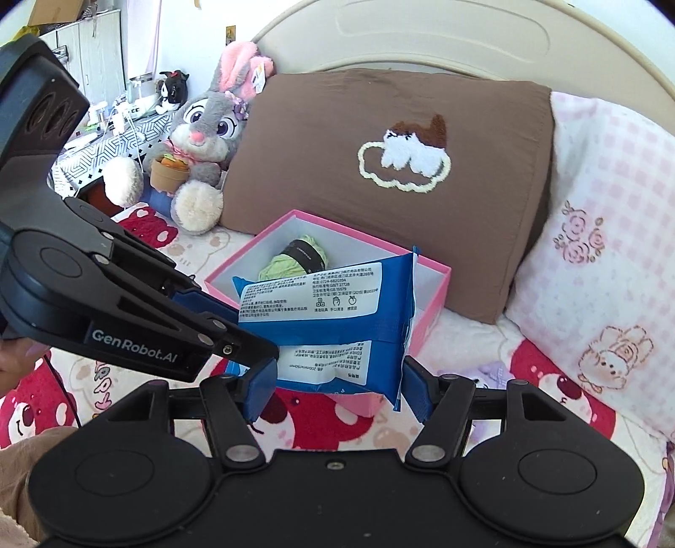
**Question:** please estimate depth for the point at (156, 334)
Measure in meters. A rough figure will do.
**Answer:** around 0.09m

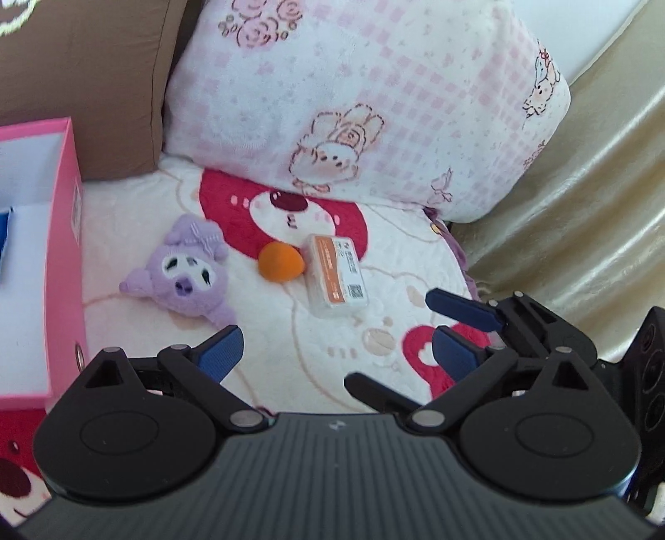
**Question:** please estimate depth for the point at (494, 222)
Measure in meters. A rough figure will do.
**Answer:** around 0.72m

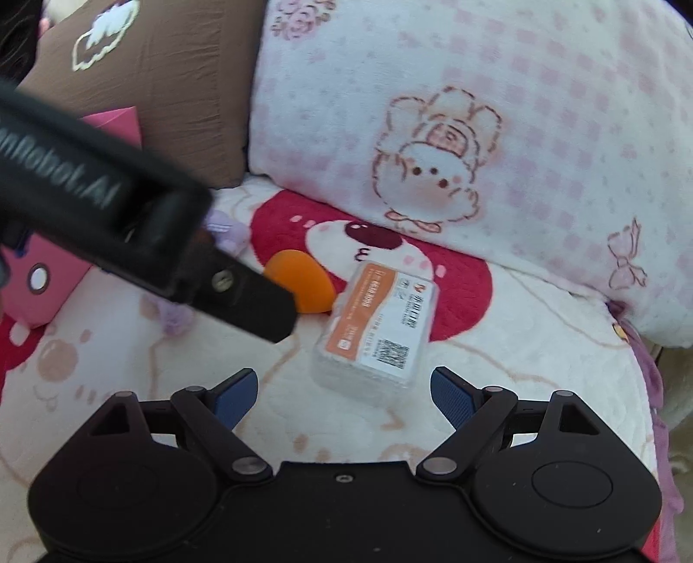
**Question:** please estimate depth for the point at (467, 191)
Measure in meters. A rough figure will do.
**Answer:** around 0.25m

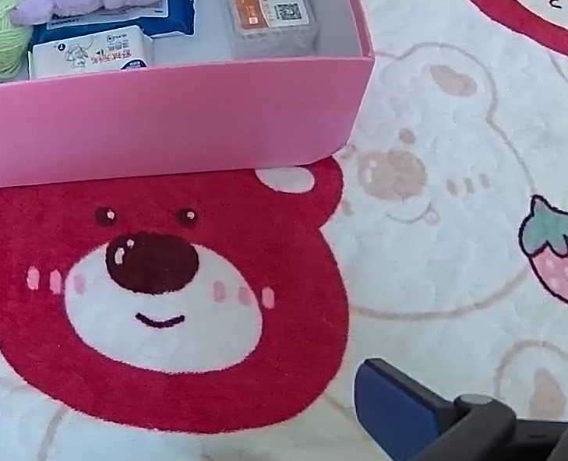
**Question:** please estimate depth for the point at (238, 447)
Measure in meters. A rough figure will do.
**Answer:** around 0.30m

